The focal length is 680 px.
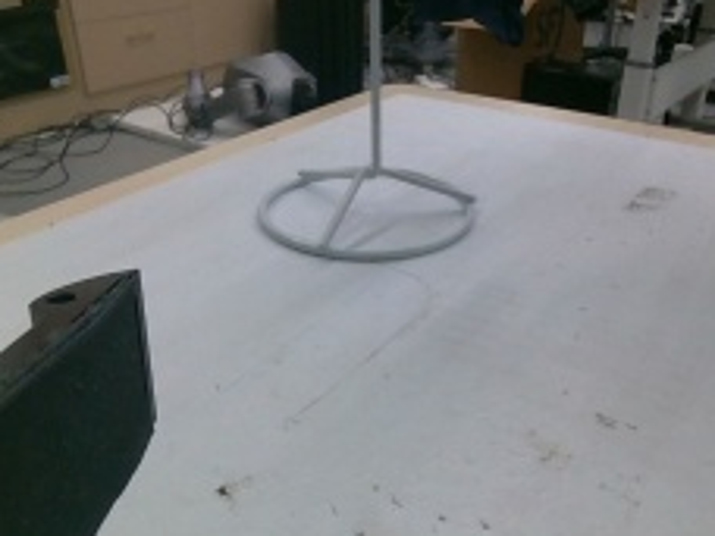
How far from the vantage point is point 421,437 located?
256 millimetres

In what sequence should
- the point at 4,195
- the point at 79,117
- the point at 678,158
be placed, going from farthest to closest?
the point at 79,117 > the point at 4,195 > the point at 678,158

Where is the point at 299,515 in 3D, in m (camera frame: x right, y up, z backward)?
(-0.019, -0.082, -0.225)

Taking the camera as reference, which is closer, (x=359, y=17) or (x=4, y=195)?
(x=4, y=195)

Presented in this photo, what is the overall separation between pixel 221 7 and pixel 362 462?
320.0 cm

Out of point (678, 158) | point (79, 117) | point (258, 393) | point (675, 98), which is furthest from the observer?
point (79, 117)

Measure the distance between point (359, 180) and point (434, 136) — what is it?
17.7cm

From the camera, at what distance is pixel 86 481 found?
76 mm

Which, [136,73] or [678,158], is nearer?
[678,158]

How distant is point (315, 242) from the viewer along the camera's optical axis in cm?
38.9

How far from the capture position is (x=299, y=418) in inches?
10.53

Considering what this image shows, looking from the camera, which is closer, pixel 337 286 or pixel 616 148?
pixel 337 286

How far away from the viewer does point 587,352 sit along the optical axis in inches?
11.86

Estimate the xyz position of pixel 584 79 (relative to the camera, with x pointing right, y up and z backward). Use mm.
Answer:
(712, 589, -2099)

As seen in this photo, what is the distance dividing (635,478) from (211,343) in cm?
18.6

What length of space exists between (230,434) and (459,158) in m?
0.332

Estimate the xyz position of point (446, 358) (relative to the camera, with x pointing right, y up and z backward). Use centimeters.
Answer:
(4.0, -4.0, -30.0)

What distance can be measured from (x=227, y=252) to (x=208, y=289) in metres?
0.043

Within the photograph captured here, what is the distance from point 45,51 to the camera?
8.550ft

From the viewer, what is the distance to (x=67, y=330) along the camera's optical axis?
0.249ft

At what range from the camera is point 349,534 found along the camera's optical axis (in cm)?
21.8

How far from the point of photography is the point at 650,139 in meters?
0.567

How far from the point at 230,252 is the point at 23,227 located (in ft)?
0.458
